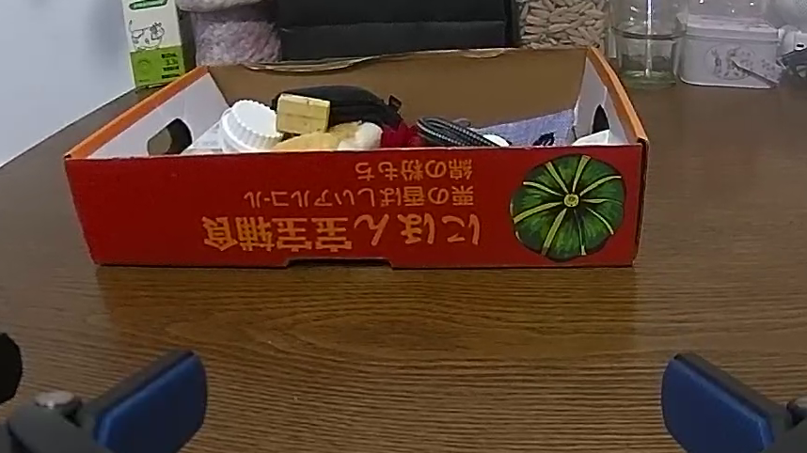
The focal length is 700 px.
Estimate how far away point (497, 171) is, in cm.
35.5
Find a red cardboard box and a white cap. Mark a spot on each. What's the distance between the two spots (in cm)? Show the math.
Red cardboard box: pixel (427, 207), depth ≈ 36.8 cm
White cap: pixel (249, 126), depth ≈ 42.8 cm
Difference across the image ≈ 12.3 cm
Depth difference = 42.8 - 36.8 = 6.0 cm
Total distance = √(difference across the image² + depth difference²) = √(12.3² + 6.0²) = 13.7 cm
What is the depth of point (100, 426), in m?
0.089
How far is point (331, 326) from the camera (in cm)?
34.2
